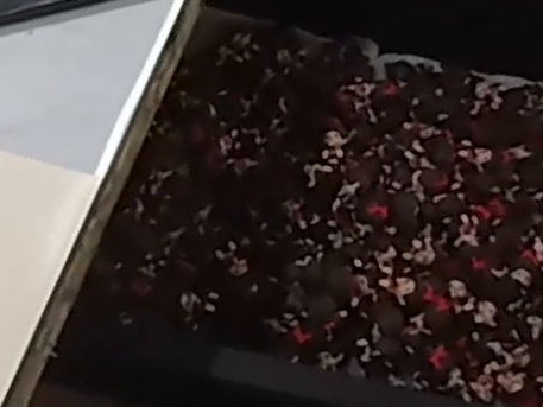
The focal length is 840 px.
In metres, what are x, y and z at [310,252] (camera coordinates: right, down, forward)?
(0.031, 0.038, 0.658)

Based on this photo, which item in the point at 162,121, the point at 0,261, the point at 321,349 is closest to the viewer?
the point at 0,261

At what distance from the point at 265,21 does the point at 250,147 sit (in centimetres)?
15.1

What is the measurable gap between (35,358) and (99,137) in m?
0.126

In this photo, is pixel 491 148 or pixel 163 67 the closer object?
pixel 163 67

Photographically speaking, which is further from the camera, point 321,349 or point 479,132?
point 479,132

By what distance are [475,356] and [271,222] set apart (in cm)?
18.9

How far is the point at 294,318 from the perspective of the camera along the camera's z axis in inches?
24.83

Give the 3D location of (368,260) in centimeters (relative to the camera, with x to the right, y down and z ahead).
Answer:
(7.5, 4.4, 64.8)

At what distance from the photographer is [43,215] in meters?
0.365

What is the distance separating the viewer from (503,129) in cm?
75.7

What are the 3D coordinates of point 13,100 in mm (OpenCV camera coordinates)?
(-126, -50, 406)

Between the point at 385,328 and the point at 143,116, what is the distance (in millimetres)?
301

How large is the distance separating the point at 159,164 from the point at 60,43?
0.287 metres

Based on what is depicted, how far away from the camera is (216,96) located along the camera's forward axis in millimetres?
723

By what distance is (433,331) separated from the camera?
0.624m

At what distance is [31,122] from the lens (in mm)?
409

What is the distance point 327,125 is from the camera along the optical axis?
2.378 feet

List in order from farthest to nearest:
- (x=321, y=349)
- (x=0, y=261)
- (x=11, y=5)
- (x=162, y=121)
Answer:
(x=162, y=121) → (x=321, y=349) → (x=11, y=5) → (x=0, y=261)

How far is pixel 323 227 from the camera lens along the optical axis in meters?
0.674

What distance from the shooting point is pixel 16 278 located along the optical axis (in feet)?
1.153

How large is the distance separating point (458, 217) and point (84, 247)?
1.200 feet
